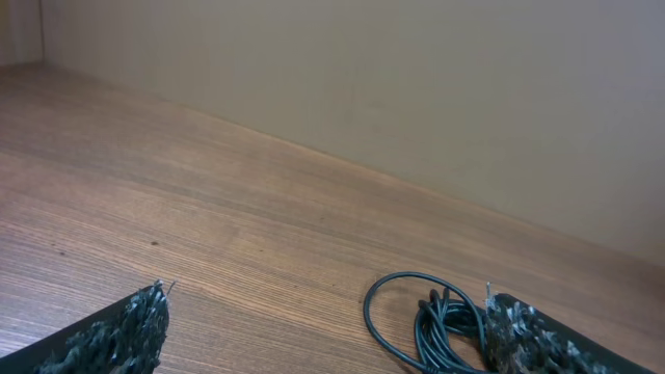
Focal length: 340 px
**Question:** camera to the point at (169, 78) distance pls
Use inches. No need to be exact. Digits only.
**Answer:** 23

**Question:** how far away is the point at (96, 71) from the camera in this shot
Use inches. No need to be exact. Digits only.
**Answer:** 24

**Question:** Answer this for the image: the point at (98, 288) closer to the camera than the point at (35, 105)? Write 1 for yes and 0 for no.
**Answer:** 1

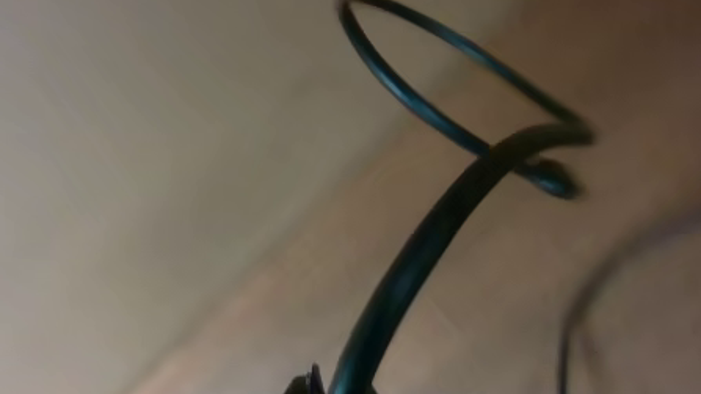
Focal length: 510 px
**Question:** camera to the point at (87, 225) distance pls
Use inches. No need to be exact. Digits only.
**Answer:** 15

**Question:** how far away is the point at (82, 69) from the camera in this shot
Use inches. No need to be exact. Digits only.
**Answer:** 12

**Question:** Answer this for the image: the point at (58, 54) closer to the camera than the point at (110, 244)? Write 1 for yes and 0 for no.
**Answer:** 1

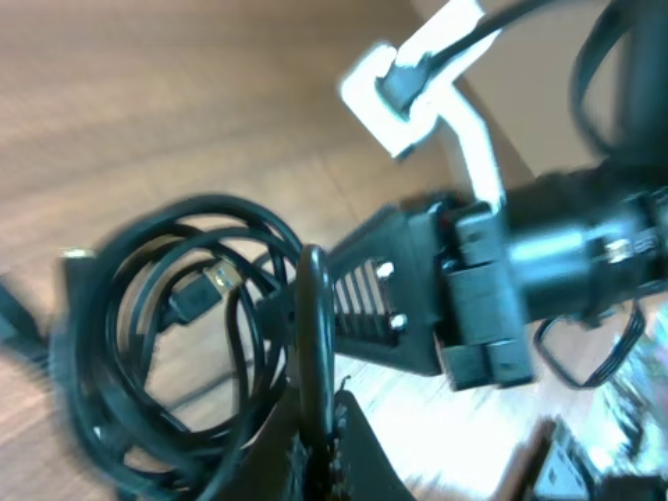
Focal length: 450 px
**Question:** camera to the point at (657, 156) distance pls
Use inches. No need to be exact. Digits only.
**Answer:** 6

**Question:** how far away is the point at (490, 74) from the camera in this shot
Use inches. No need to be exact. Digits only.
**Answer:** 33

**Question:** Answer this for the image: the point at (451, 414) closer to the camera than the point at (414, 247)? Write 1 for yes and 0 for no.
**Answer:** 0

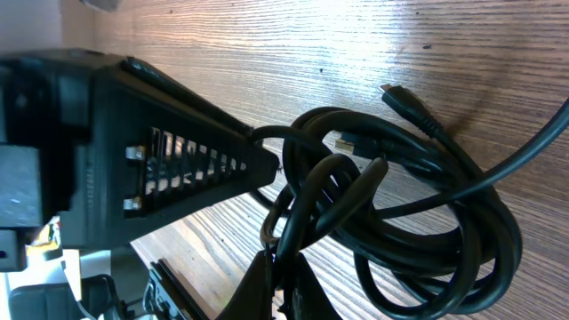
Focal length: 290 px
**Question:** camera to the point at (171, 169) distance pls
Use inches. No need to be exact. Digits only.
**Answer:** 4

**Question:** how far away is the point at (108, 36) from the camera in this shot
Use inches. No need to be exact. Digits only.
**Answer:** 23

**Question:** Answer this for the image: the point at (190, 170) closer to the camera than the point at (324, 265)? Write 1 for yes and 0 for no.
**Answer:** 1

